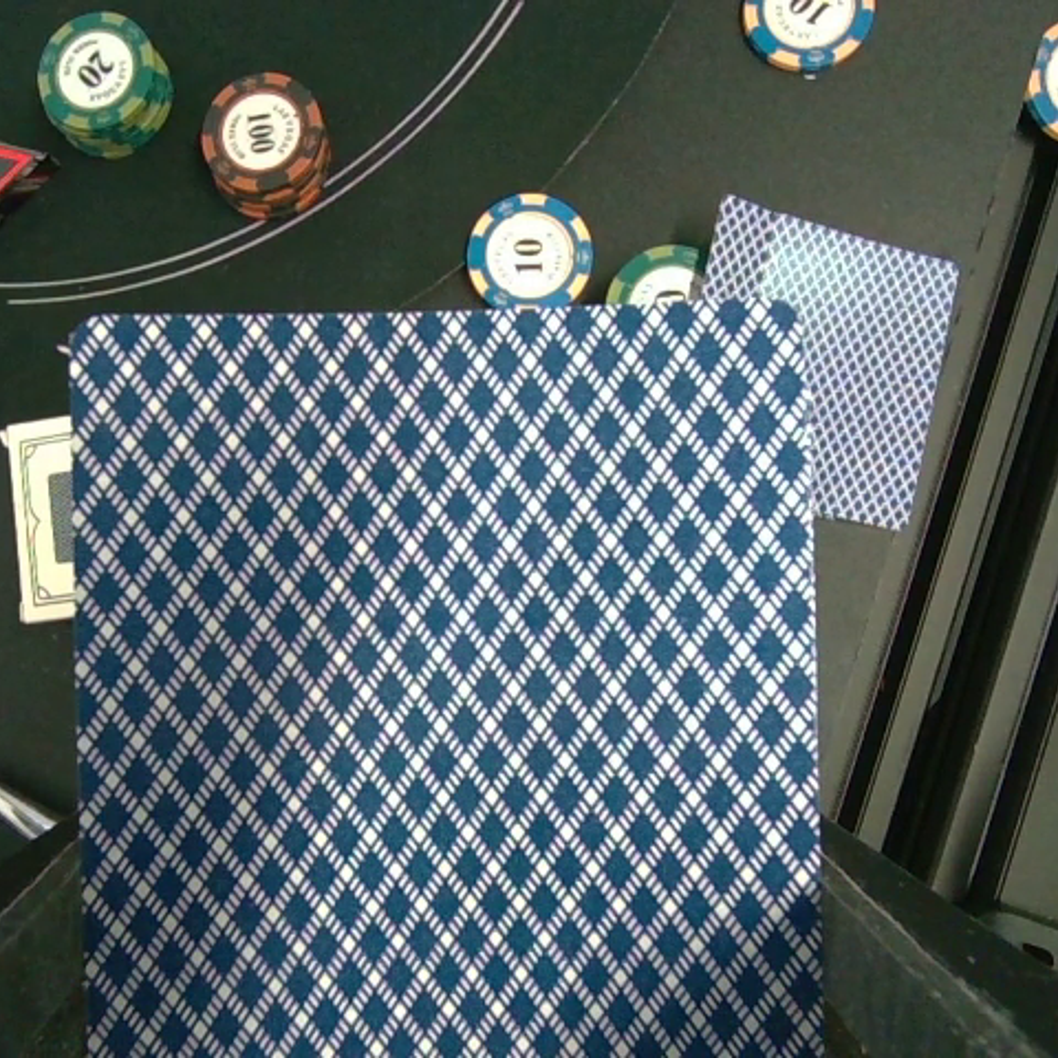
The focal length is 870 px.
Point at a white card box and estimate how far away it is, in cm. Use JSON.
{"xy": [42, 521], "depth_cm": 27.3}
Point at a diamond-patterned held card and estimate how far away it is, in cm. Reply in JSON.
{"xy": [441, 684], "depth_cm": 7.1}
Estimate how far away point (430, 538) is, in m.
0.071
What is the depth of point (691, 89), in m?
0.278
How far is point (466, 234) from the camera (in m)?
0.282
